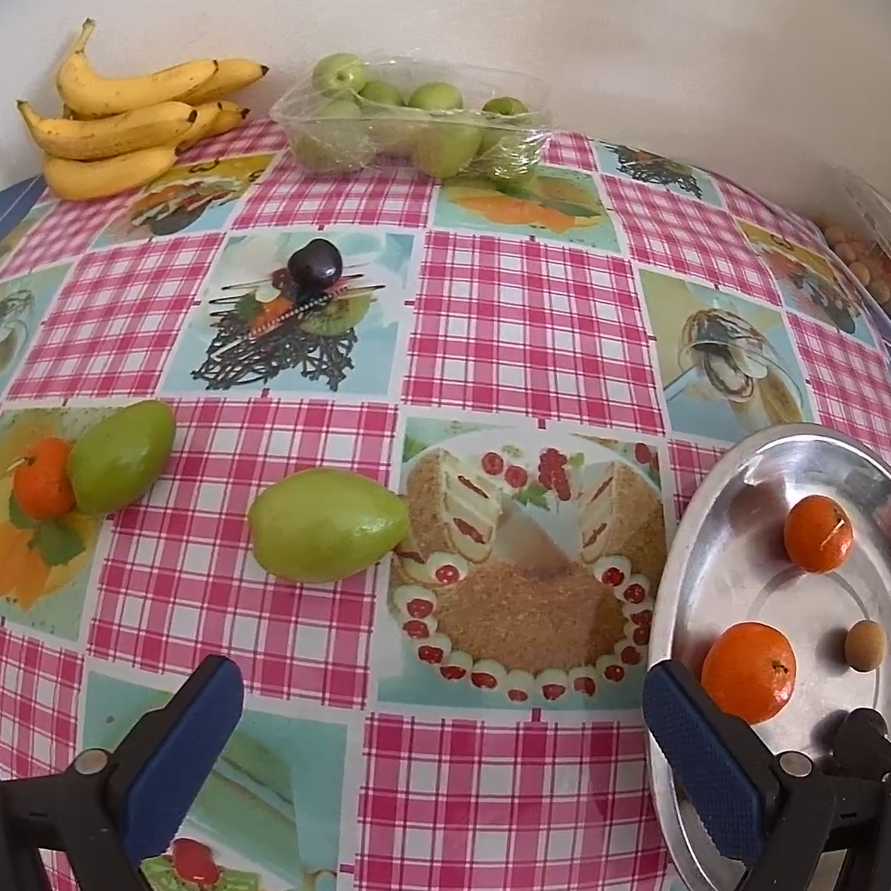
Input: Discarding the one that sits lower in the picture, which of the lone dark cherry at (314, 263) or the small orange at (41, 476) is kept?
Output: the lone dark cherry
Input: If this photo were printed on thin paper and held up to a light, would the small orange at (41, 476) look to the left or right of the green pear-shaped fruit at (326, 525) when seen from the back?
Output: right
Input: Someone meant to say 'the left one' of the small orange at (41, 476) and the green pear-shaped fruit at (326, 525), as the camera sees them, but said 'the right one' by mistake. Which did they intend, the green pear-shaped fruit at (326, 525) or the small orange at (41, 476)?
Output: the small orange
